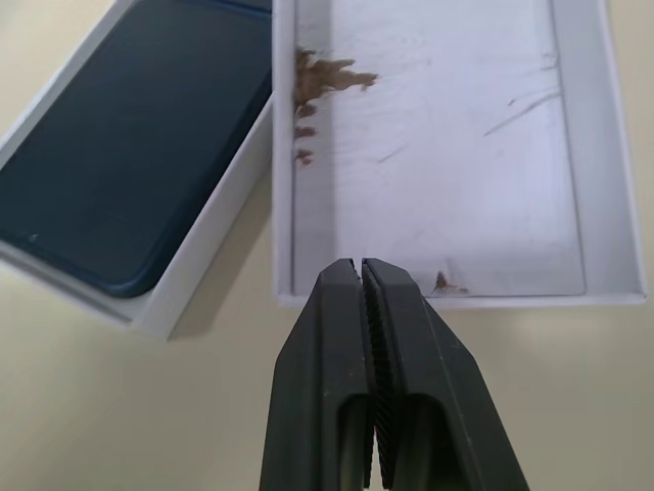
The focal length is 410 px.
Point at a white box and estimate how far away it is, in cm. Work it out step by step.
Pixel: (475, 171)
Edge pixels: (274, 153), (627, 153)
Apparent size = 627 - 274 = 353 px
Real size: about 11.0 cm
Distance from the camera = focal length * real size / apparent size = 410 * 11.0 / 353 = 12.8 cm
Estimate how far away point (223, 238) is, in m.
0.158
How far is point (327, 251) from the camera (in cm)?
12.9
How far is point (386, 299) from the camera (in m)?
0.073
